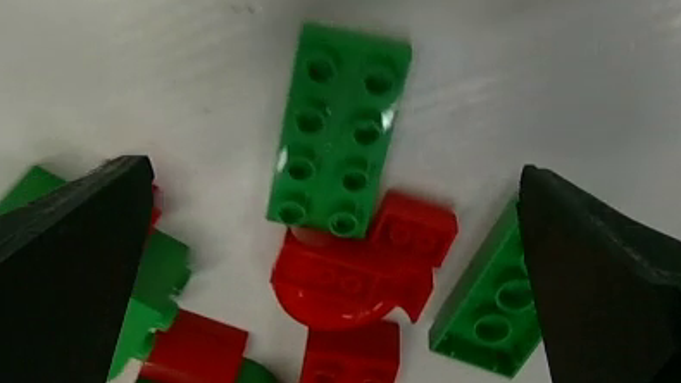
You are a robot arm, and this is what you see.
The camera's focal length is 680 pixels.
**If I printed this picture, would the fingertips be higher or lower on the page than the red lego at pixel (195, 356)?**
Higher.

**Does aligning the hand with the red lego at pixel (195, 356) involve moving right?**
no

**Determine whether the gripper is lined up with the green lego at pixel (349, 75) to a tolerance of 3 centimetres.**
yes

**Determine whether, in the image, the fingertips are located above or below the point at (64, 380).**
Above.

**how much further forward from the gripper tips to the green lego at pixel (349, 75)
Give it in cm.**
Roughly 4.3 centimetres.

